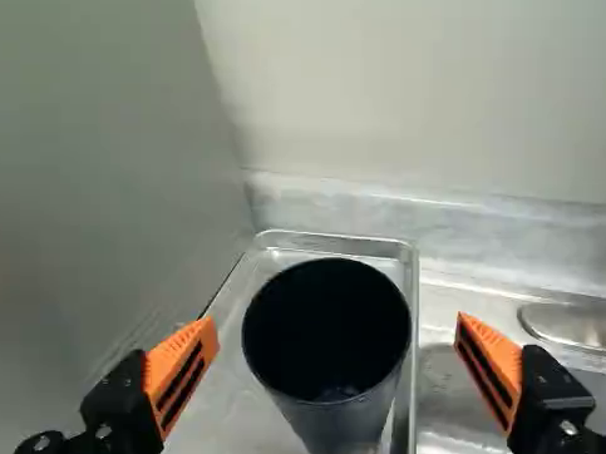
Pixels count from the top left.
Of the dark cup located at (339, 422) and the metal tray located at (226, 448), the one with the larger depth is the metal tray.
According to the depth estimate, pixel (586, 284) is 34 centimeters from the camera.
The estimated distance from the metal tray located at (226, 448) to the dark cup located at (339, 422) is 18 centimeters.
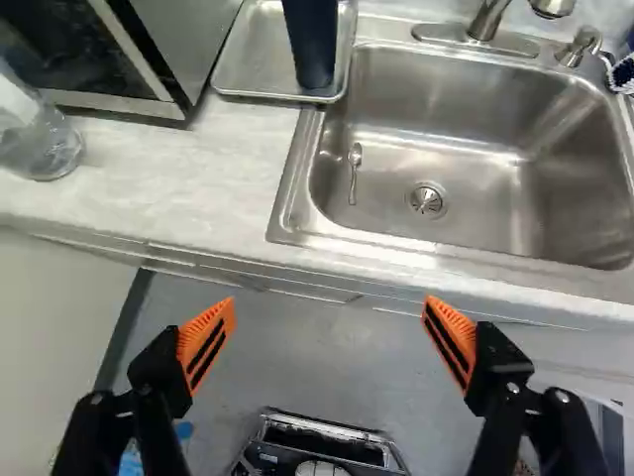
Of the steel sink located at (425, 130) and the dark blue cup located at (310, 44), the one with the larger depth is the steel sink.
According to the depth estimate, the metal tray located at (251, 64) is 43 centimeters from the camera.
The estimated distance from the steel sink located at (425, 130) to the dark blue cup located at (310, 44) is 38 centimeters.
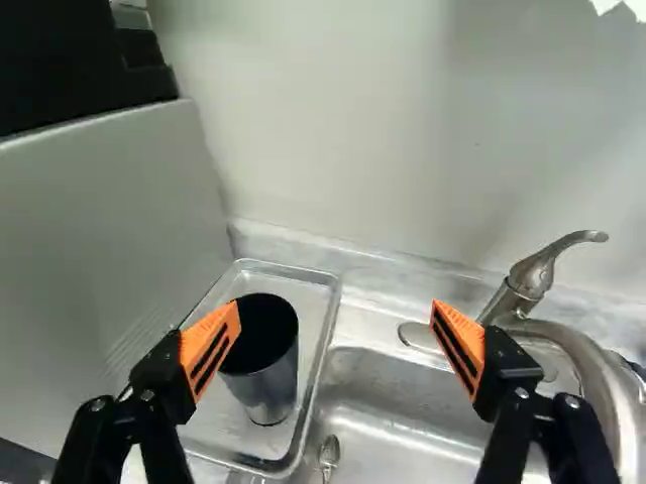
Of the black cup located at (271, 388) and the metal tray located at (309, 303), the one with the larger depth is the metal tray.
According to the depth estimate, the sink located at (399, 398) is 46 centimeters from the camera.
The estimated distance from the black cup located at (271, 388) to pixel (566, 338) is 29 centimeters.
